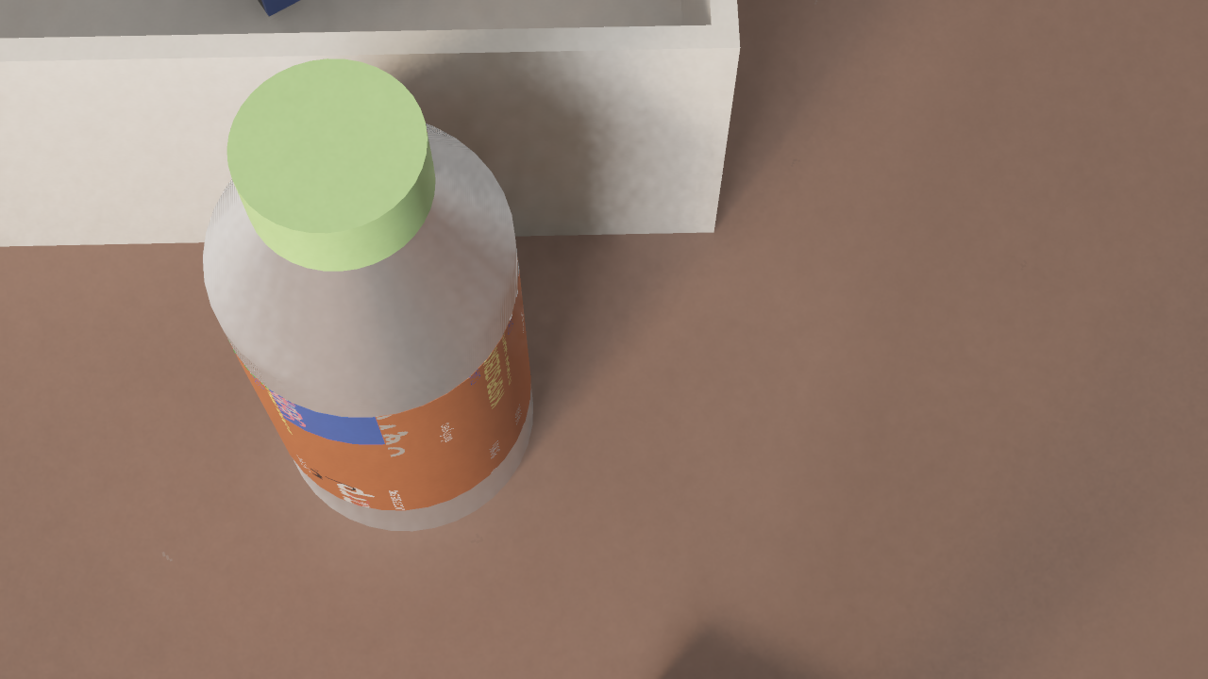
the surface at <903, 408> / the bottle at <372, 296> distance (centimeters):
14
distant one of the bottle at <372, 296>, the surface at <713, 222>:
surface at <713, 222>
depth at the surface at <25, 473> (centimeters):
34
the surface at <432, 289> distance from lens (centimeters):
26
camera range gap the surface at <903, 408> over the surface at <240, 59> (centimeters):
5
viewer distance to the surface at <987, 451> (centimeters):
35
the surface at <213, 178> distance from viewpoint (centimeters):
34
